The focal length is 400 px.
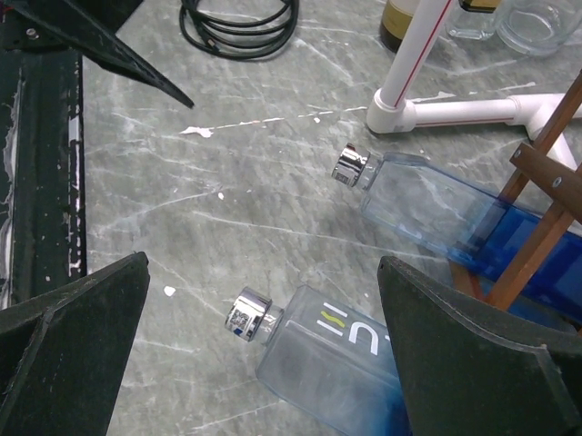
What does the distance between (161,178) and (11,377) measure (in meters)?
0.35

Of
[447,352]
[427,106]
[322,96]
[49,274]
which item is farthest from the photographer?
[322,96]

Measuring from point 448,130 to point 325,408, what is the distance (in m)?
0.34

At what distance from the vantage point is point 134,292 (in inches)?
5.27

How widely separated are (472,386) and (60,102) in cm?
48.2

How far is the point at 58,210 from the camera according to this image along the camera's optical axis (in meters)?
0.38

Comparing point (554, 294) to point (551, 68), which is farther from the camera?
point (551, 68)

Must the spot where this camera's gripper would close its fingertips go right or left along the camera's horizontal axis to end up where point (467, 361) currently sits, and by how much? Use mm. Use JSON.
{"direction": "right", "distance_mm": 47}

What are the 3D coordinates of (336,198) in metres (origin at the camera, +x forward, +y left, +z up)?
(0.411, -0.047, 0.020)

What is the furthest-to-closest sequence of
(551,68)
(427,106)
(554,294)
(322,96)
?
(551,68), (322,96), (427,106), (554,294)

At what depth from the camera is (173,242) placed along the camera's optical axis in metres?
0.38

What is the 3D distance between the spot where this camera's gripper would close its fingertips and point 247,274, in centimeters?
22.6

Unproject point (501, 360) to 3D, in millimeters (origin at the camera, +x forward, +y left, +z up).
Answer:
(69, -36, -24)

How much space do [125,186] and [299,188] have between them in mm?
177

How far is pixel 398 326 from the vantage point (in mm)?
126

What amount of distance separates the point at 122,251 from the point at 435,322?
1.093 feet

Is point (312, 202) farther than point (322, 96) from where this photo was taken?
No

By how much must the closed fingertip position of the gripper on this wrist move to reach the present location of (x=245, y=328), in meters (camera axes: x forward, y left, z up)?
(0.121, 0.020, -0.058)

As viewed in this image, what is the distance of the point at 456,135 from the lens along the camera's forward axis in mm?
459

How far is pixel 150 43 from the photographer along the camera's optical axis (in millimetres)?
473

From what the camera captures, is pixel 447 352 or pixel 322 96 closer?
pixel 447 352

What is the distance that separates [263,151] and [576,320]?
1.027ft

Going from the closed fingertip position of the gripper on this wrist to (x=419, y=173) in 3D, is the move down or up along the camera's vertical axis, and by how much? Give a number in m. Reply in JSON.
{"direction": "up", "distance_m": 0.053}

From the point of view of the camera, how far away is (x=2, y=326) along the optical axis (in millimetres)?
78

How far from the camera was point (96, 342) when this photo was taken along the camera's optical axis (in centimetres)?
10.6

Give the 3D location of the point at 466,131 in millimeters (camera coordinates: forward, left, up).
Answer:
(463, -202, 101)

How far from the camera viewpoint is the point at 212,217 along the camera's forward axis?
39.0 cm
